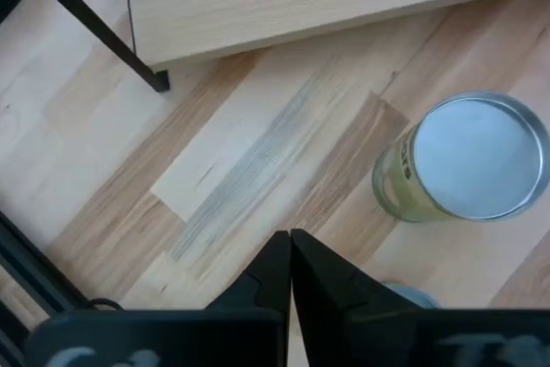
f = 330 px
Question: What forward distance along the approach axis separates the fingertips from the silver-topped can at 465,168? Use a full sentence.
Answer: Measured along the approach axis, the fingertips are short of the silver-topped can at 465,168 by 6.7 cm.

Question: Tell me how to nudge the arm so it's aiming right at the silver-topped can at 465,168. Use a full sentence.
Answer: The gripper is lined up with the silver-topped can at 465,168 once it moves 9.8 cm right and 0.6 cm up.

